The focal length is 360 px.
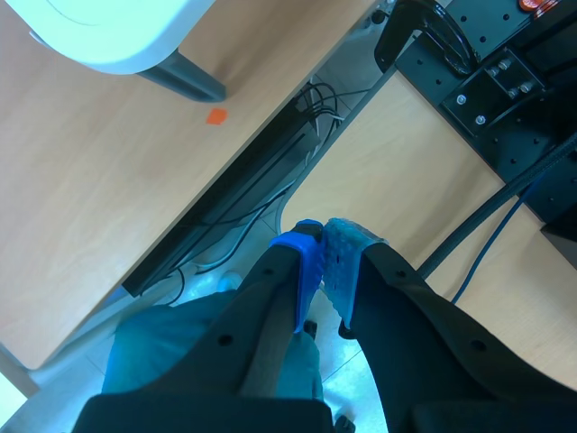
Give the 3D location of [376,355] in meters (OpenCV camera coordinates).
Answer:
(0.023, 0.036, 0.097)

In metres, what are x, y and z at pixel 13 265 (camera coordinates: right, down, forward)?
(-0.400, 0.061, 0.504)

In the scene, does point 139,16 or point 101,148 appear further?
point 101,148

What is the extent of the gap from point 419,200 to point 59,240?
483 millimetres

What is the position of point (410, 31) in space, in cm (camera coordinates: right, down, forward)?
(13.5, -21.9, 40.0)

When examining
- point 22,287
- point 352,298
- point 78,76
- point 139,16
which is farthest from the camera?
point 22,287

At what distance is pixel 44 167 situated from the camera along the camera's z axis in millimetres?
478

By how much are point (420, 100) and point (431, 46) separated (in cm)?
5.6

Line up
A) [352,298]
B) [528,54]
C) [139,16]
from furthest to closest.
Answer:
1. [528,54]
2. [139,16]
3. [352,298]

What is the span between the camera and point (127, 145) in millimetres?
461

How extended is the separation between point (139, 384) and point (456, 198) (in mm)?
684

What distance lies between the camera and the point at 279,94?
1.402ft

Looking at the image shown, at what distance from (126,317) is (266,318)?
834 millimetres

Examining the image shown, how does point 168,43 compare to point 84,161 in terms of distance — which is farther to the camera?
point 84,161

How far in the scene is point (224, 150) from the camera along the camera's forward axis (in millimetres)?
448

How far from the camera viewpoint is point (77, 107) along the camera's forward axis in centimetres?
46.0

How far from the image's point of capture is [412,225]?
41.6cm

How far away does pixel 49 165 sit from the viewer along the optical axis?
1.566ft

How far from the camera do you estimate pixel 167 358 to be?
75.1 cm

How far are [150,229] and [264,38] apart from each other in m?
0.285

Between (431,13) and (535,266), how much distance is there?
0.991ft

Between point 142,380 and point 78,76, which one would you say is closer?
point 78,76

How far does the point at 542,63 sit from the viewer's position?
0.306 metres
